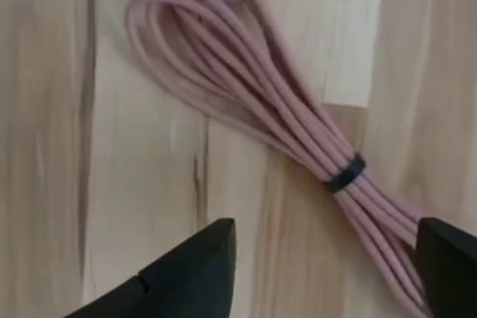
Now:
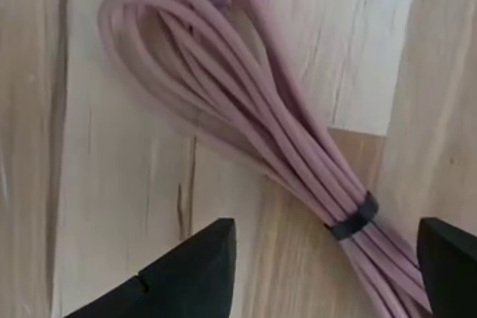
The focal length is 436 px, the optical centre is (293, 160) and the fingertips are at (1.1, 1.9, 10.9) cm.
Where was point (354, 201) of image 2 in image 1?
[348, 160]
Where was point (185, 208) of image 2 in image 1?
[201, 176]
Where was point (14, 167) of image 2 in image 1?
[49, 148]
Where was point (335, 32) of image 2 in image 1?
[322, 23]
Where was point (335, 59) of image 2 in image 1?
[323, 44]
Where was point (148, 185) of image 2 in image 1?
[167, 159]
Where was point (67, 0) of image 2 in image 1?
[95, 3]
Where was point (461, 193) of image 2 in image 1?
[435, 152]
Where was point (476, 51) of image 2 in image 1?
[436, 34]
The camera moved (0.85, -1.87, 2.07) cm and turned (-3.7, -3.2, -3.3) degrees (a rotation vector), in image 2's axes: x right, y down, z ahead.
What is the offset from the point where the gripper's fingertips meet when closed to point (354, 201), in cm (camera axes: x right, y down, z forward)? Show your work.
Same point in image 1: (348, 160)
Lens distortion: small
With the camera's turn undone = (348, 160) rotated by (3.7, 3.2, 3.3) degrees = (374, 136)
Parallax in y = 136 - 201 = -65 px
Pixels from centre = 136 - 160 = -24 px
Depth = (focal length * move down - pixels from centre * move ahead) / parallax = (436 * (-1.87) - (-24) * 2.07) / (-65) = (-815.32 - (-49.68)) / (-65) = -765.64 / (-65) = 11.8 cm
Right of the camera = (x - centre x) * depth / focal length = (354 - 293) * 11.8 / 436 = 1.7 cm
Down from the camera = (y - centre y) * depth / focal length = (201 - 160) * 11.8 / 436 = 1.1 cm
Offset = (right, down, depth) - fingertips = (1.7, 1.1, 11.8) - (1.1, 1.9, 10.9) = (0.6, -0.8, 0.9) cm
Would closing now pinch that exact spot? maybe
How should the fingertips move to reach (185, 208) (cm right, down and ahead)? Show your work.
Same point in image 1: (201, 176)
Lens distortion: small
With the camera's turn undone = (201, 176) rotated by (3.7, 3.2, 3.3) degrees = (226, 143)
Parallax in y = 143 - 208 = -65 px
Pixels from centre = 143 - 160 = -17 px
Depth = (focal length * move down - pixels from centre * move ahead) / parallax = (436 * (-1.87) - (-17) * 2.07) / (-65) = (-815.32 - (-35.19)) / (-65) = -780.13 / (-65) = 12.0 cm
Right of the camera = (x - centre x) * depth / focal length = (185 - 293) * 12.0 / 436 = -3.0 cm
Down from the camera = (y - centre y) * depth / focal length = (208 - 160) * 12.0 / 436 = 1.3 cm
Offset = (right, down, depth) - fingertips = (-3.0, 1.3, 12.0) - (1.1, 1.9, 10.9) = (-4.1, -0.6, 1.1) cm
Would closing now pinch that exact spot? maybe
